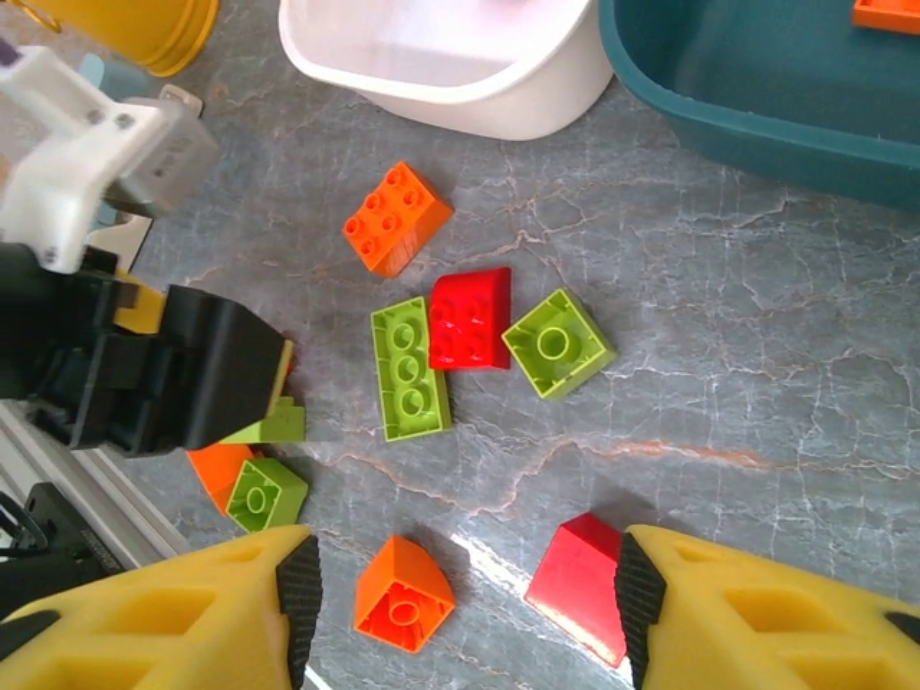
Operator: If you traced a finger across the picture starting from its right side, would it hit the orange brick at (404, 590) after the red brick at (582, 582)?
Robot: yes
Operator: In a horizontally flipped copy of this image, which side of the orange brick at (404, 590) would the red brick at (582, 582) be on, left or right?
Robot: left
